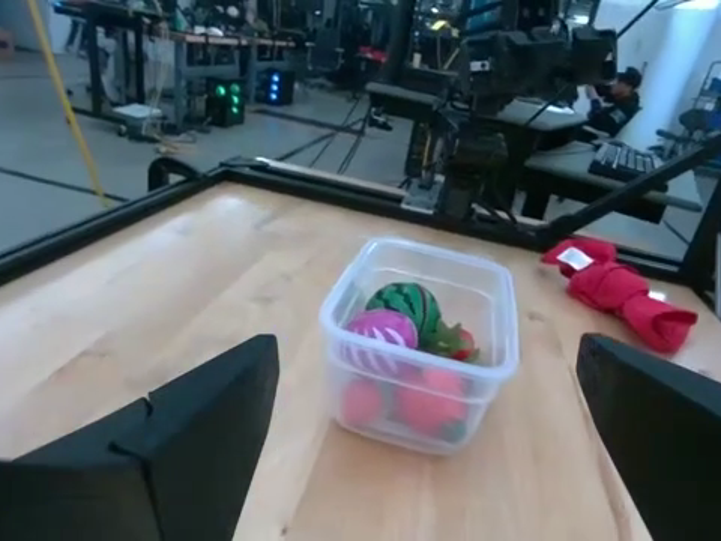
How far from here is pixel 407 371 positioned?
0.918 ft

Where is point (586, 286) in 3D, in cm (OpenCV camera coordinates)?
(27.0, 1.9, 56.3)

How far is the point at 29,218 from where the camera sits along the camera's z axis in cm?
231.9

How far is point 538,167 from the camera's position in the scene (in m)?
1.022

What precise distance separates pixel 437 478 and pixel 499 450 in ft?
0.185

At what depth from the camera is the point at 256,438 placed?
0.096 meters

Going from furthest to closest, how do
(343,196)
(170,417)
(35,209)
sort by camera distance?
1. (35,209)
2. (343,196)
3. (170,417)

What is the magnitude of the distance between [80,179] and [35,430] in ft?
9.404

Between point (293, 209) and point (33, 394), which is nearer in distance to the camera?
point (33, 394)

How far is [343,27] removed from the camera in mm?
4270

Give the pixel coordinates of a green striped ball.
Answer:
(404,307)

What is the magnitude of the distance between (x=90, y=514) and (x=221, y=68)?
422.8 centimetres

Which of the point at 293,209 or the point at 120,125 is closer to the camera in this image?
the point at 293,209

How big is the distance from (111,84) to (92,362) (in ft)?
13.722

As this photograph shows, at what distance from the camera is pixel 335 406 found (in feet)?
1.051

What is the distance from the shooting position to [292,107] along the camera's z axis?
14.484ft

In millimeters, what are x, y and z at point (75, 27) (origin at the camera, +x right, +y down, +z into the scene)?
(-2215, -1893, 3906)

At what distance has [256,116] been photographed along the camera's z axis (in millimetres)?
4435
